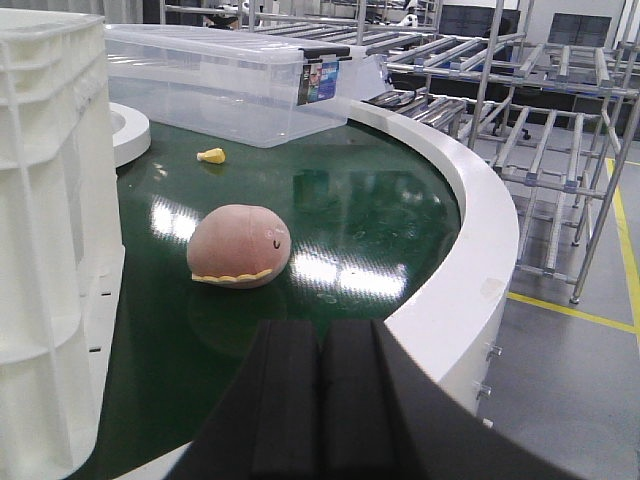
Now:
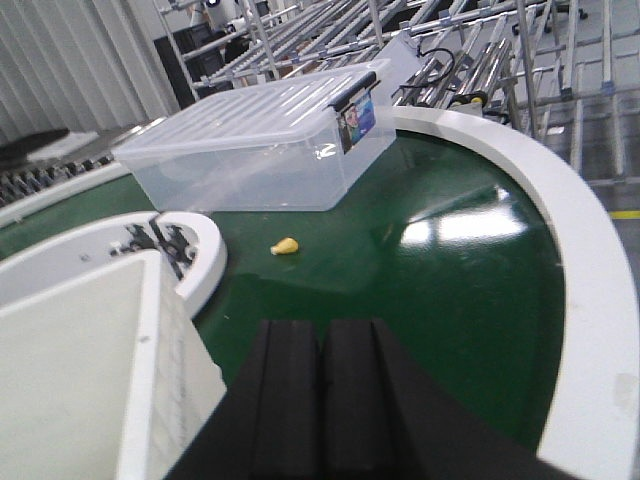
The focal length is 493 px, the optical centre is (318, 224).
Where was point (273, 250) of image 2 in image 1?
[199, 155]
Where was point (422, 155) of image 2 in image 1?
[364, 141]
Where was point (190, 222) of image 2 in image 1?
[121, 112]
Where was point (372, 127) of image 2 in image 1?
[330, 98]
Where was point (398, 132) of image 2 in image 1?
[349, 121]
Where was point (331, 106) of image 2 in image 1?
[302, 50]
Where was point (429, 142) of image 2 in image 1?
[374, 136]
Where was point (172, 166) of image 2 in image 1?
[123, 57]
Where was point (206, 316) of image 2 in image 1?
hidden
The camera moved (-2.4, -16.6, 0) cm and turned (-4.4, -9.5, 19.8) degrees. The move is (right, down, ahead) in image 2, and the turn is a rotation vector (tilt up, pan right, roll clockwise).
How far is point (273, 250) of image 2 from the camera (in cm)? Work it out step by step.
In image 1: (199, 155)
Lens distortion: small
With the camera's turn undone = (199, 155) rotated by (4.4, 9.5, -19.8) degrees = (258, 149)
Parallax in y = 149 - 250 = -101 px
Pixels from centre = 149 - 224 = -75 px
Depth = (focal length × move down - pixels from centre × move ahead) / parallax = (493 × (-16.6) - (-75) × 0) / (-101) = (-8183.8 - 0) / (-101) = -8183.8 / (-101) = 81.0 cm
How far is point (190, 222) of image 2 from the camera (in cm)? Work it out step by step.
In image 1: (121, 112)
Lens distortion: small
With the camera's turn undone = (121, 112) rotated by (4.4, 9.5, -19.8) degrees = (176, 137)
Parallax in y = 137 - 222 = -85 px
Pixels from centre = 137 - 224 = -87 px
Depth = (focal length × move down - pixels from centre × move ahead) / parallax = (493 × (-16.6) - (-87) × 0) / (-85) = (-8183.8 - 0) / (-85) = -8183.8 / (-85) = 96.3 cm
